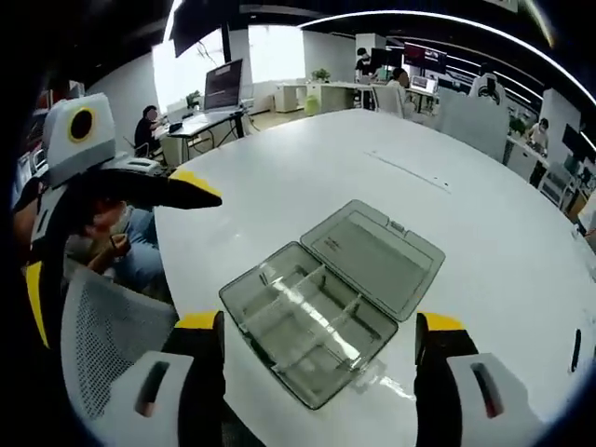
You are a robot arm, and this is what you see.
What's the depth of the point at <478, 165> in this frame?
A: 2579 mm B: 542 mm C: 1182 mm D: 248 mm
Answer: B
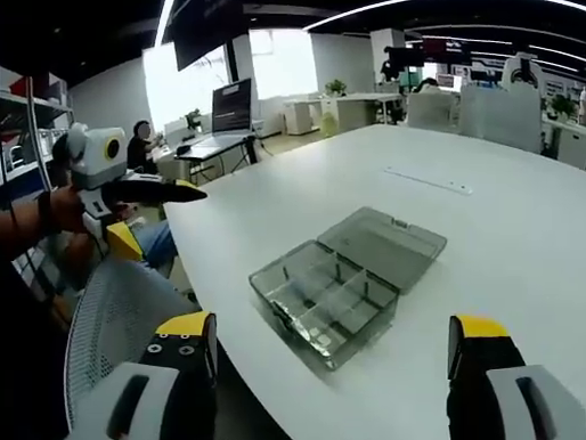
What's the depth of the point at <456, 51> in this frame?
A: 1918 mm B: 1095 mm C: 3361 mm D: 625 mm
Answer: A
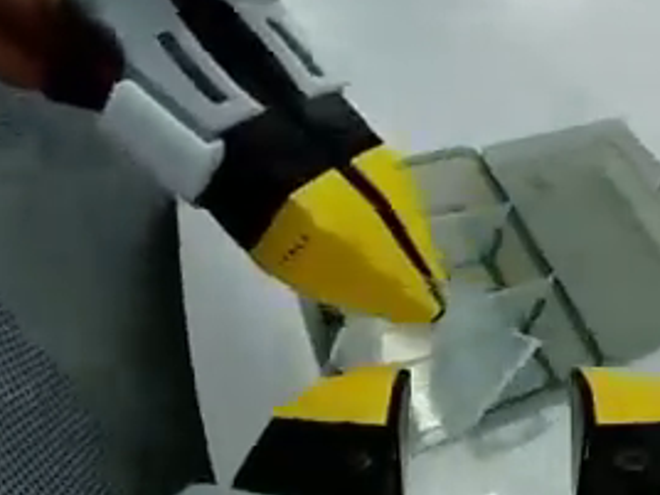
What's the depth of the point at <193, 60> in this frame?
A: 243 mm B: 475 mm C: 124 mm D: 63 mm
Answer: C
